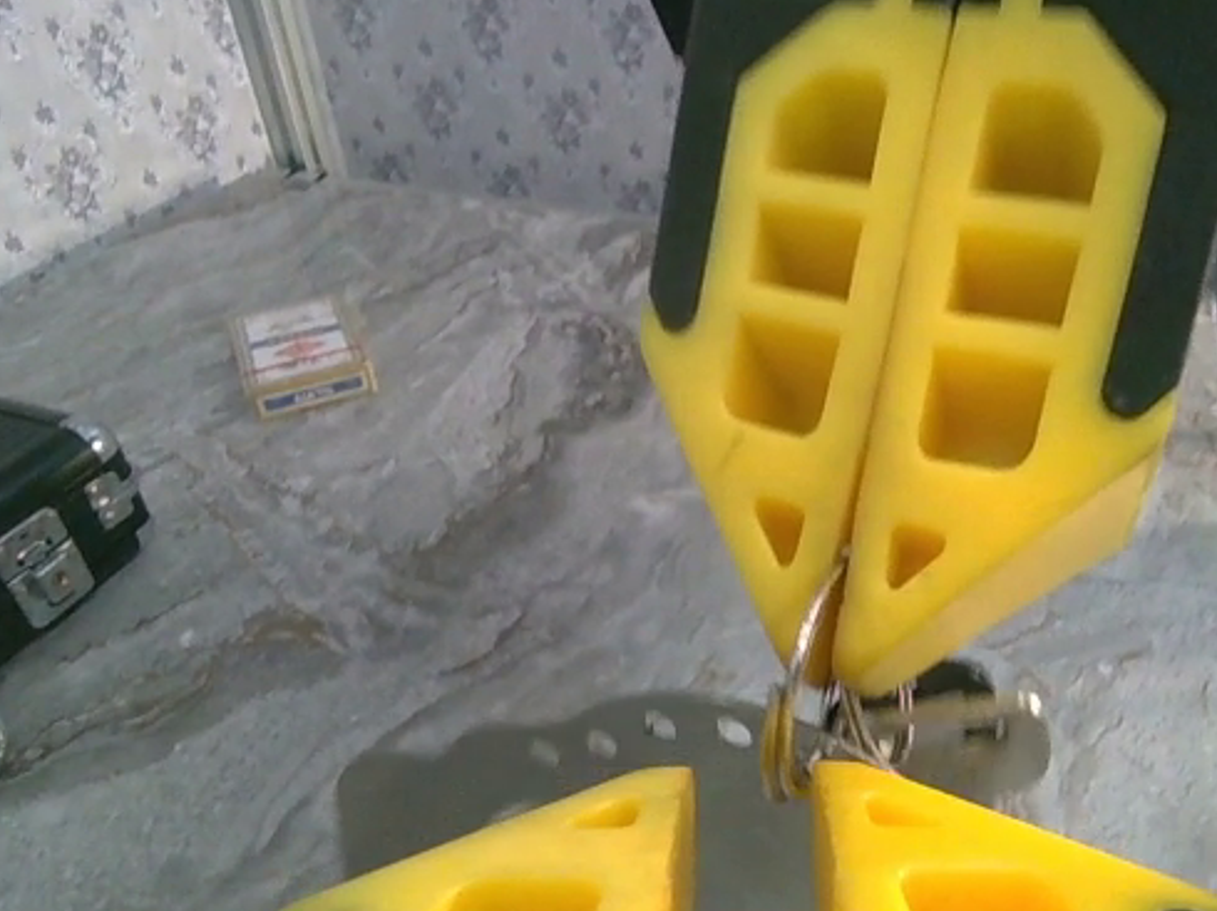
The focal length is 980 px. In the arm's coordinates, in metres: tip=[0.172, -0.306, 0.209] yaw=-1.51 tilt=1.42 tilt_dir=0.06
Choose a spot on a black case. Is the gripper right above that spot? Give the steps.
Black case: at (33, 500)
Spot straight below the gripper: below the image
Offset right in the image ≈ -0.258 m
Offset up in the image ≈ 0.219 m
Image right, in the arm's axes = (cos(yaw), sin(yaw)) = (cos(-1.51), sin(-1.51)) = (0.061, -0.998)
Image up, in the arm's axes = (-sin(yaw), cos(yaw)) = (0.998, 0.061)
Move = offset right * image right + offset up * image up = -0.258 * (0.061, -0.998) + 0.219 * (0.998, 0.061) = (0.203, 0.271) m
New position = tip + move = (0.172, -0.306) + (0.203, 0.271) = (0.375, -0.035) m
Length of the move = sqrt(0.203^2 + 0.271^2) = 0.339 m
Lined up (within 0.02 m)? 0.339 >= 0.02, so no
